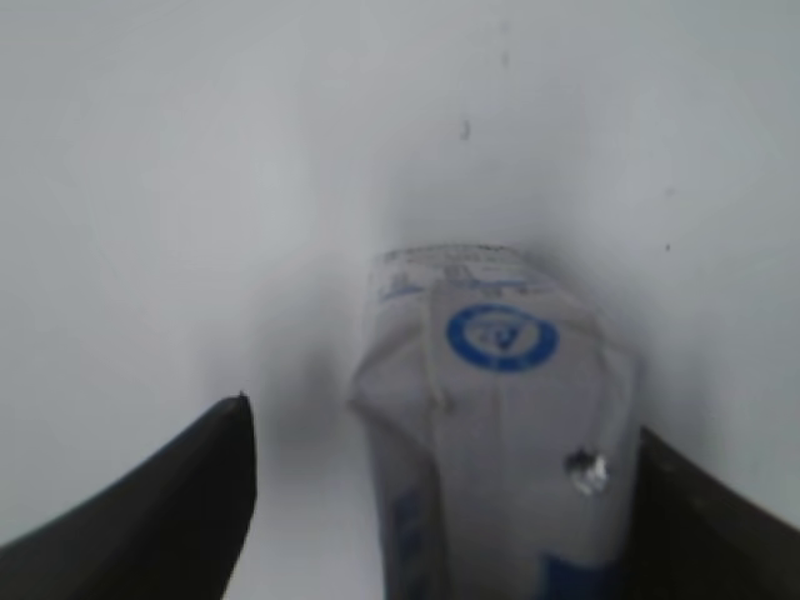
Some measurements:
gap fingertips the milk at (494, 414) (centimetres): 5
